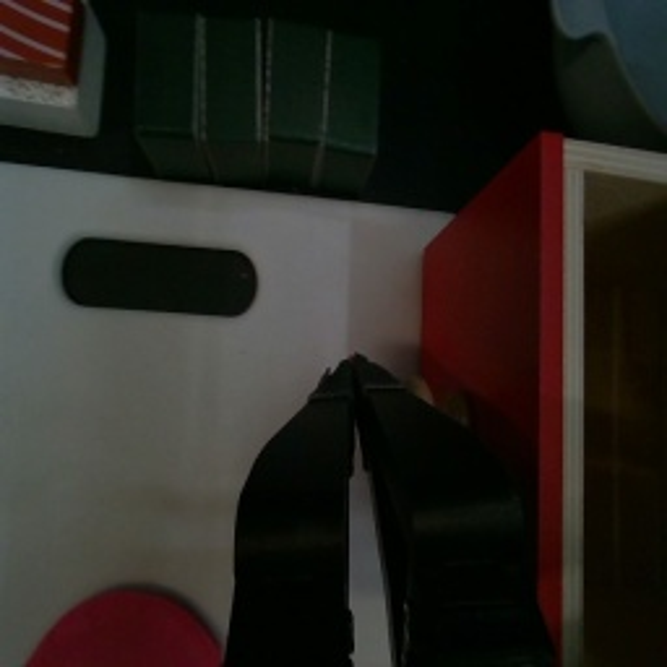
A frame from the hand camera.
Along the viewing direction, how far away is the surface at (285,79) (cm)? 15 centimetres
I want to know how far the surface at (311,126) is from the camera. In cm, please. 15 centimetres
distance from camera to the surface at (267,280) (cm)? 17 centimetres
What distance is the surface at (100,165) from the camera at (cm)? 17 centimetres
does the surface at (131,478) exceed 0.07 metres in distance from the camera yes
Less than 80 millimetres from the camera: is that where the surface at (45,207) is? no
